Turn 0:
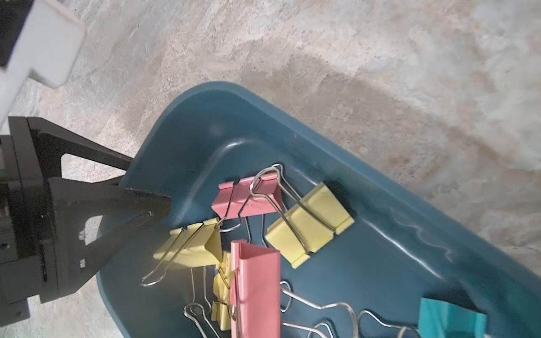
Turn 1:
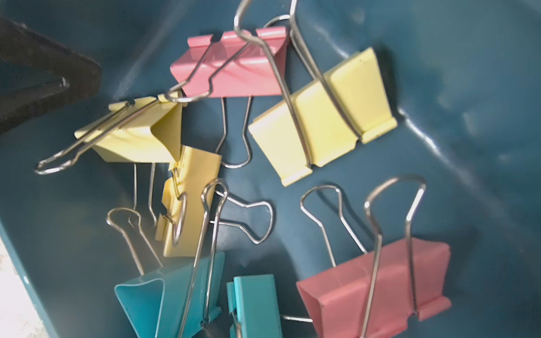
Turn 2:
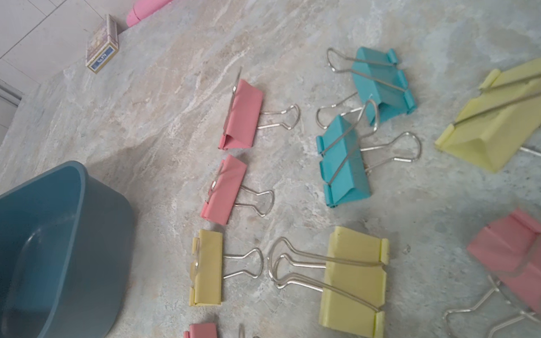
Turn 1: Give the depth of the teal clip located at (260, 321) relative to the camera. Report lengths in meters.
Around 0.121 m.
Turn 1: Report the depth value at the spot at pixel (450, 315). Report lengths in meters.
Around 0.116 m.
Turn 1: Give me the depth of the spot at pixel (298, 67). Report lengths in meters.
Around 0.137 m.
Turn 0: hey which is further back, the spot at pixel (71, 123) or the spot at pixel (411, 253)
The spot at pixel (71, 123).
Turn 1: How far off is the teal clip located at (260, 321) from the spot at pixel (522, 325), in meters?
Around 0.097 m.
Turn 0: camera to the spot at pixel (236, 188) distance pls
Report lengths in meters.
Around 0.218 m.
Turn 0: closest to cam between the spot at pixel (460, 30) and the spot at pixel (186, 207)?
The spot at pixel (460, 30).
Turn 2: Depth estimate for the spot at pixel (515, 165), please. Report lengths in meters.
Around 0.162 m.
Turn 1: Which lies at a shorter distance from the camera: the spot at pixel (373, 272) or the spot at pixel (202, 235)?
The spot at pixel (373, 272).
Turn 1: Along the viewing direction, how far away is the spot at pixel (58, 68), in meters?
Around 0.117 m.
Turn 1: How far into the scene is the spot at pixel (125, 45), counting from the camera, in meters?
Around 0.151 m.
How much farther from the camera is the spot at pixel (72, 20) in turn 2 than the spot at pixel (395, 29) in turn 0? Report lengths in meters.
0.307 m.
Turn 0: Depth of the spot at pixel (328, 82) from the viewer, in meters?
Around 0.225 m.
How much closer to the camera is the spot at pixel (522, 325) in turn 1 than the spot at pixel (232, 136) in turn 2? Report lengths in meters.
0.144 m.
